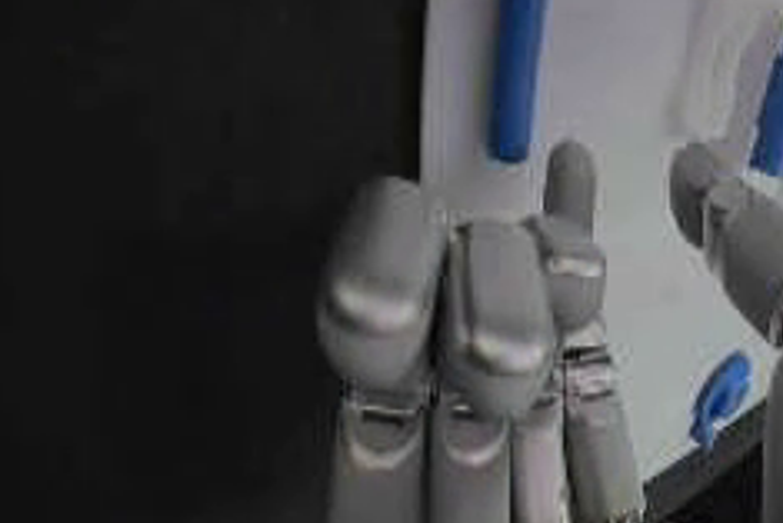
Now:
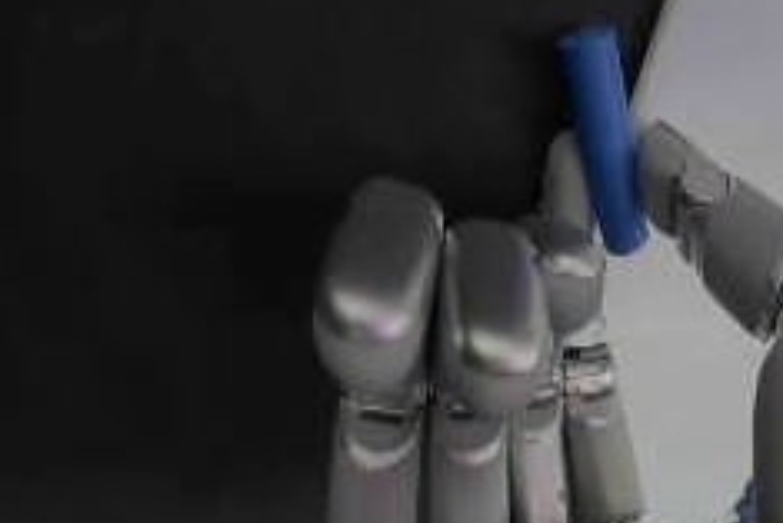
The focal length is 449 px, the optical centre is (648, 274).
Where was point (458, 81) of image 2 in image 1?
[339, 20]
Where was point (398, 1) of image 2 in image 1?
out of view
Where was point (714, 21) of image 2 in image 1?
out of view
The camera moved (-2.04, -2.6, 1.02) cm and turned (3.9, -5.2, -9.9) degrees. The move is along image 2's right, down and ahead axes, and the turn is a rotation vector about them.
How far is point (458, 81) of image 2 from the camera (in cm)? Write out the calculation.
Same point in image 1: (339, 20)
Lens distortion: too large to triangulate
Estimated depth ≈ 10.8 cm
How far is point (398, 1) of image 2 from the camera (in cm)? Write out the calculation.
Same point in image 1: out of view, so can't triangulate
Estimated depth ≈ 9.0 cm
